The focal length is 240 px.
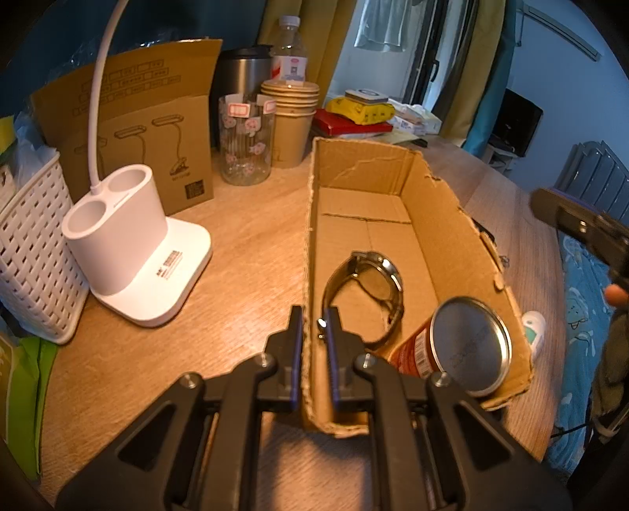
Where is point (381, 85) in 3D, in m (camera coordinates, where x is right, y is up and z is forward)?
(0.597, 1.456, 1.644)

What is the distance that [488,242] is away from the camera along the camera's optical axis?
13.6 cm

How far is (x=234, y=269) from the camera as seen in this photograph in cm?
19.0

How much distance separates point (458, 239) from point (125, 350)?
0.878 ft

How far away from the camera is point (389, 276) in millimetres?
175

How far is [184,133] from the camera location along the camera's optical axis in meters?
0.179

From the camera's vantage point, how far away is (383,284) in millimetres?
179

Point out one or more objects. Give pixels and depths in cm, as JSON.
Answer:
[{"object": "cardboard box", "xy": [397, 252], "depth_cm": 22.4}, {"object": "yellow pack", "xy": [362, 108], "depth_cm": 37.7}, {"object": "stacked paper cups", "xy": [293, 118], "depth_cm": 25.9}]

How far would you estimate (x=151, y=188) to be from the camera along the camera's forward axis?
15.1 centimetres

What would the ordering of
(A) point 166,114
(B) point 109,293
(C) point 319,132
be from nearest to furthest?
(B) point 109,293, (A) point 166,114, (C) point 319,132

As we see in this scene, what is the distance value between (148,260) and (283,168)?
214 mm

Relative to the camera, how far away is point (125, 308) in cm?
13.2

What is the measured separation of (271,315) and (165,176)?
6.49 inches

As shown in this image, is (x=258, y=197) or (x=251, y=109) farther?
(x=258, y=197)

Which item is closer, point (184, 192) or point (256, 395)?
point (256, 395)

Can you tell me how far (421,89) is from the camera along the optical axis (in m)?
0.865

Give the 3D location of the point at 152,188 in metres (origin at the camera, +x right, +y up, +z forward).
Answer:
(-0.125, 0.051, 0.153)
